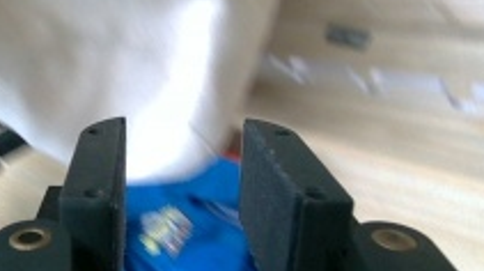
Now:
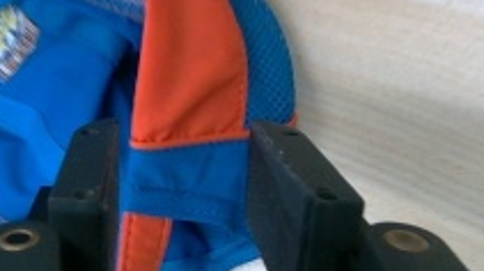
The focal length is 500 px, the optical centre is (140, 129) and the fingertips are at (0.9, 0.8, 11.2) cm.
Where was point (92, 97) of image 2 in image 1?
out of view
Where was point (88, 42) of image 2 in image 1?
[232, 244]
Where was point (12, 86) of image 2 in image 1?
[181, 261]
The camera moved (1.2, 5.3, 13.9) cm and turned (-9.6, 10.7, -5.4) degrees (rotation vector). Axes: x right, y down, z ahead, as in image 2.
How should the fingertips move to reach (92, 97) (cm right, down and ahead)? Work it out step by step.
In image 1: out of view, so can't triangulate
Depth by eye ≈ 17.9 cm
Right of the camera = (x − centre x) × depth / focal length = (92 − 140) × 17.9 / 500 = -1.7 cm
Down from the camera = (y − centre y) × depth / focal length = (97 − 129) × 17.9 / 500 = -1.1 cm
Offset = (right, down, depth) − fingertips = (-1.7, -1.1, 17.9) − (0.9, 0.8, 11.2) = (-2.6, -1.9, 6.7) cm
Would closing now pinch that exact spot? no
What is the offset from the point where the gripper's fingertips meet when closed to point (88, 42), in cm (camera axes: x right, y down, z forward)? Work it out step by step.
In image 1: (232, 244)
Lens distortion: small
With the camera's turn undone = (232, 244) rotated by (9.6, -10.7, 5.4) degrees = (130, 161)
Shift in y = 161 − 42 = 119 px
Pixels from centre = 161 − 129 = 32 px
Depth = (focal length × move down − pixels from centre × move ahead) / shift = (500 × 5.3 − 32 × 13.9) / 119 = (2650 − 444.8) / 119 = 2205.2 / 119 = 18.5 cm
Right of the camera = (x − centre x) × depth / focal length = (88 − 140) × 18.5 / 500 = -1.9 cm
Down from the camera = (y − centre y) × depth / focal length = (42 − 129) × 18.5 / 500 = -3.2 cm
Offset = (right, down, depth) − fingertips = (-1.9, -3.2, 18.5) − (0.9, 0.8, 11.2) = (-2.8, -4.0, 7.3) cm
Would closing now pinch that exact spot? no
